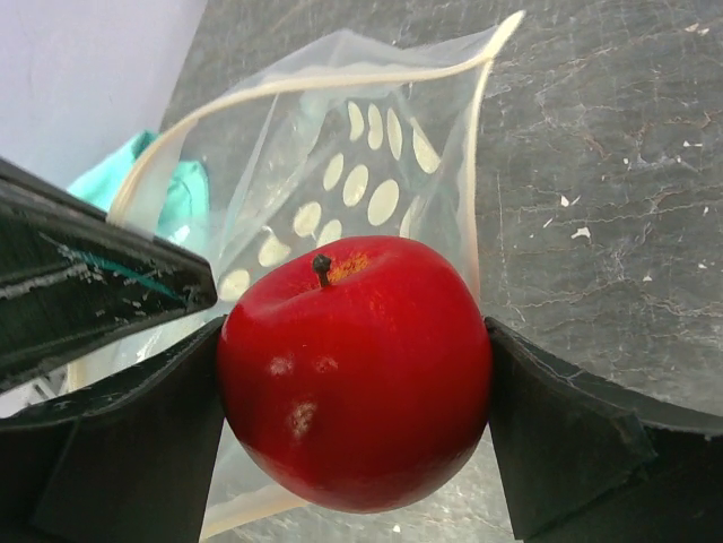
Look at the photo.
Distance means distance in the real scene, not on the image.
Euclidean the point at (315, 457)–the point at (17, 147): 0.698 m
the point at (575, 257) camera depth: 0.277 m
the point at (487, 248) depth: 0.312 m
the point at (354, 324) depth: 0.099 m
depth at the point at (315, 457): 0.100 m
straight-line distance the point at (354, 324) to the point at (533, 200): 0.243 m
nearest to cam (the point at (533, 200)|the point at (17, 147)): The point at (533, 200)
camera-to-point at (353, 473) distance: 0.100 m
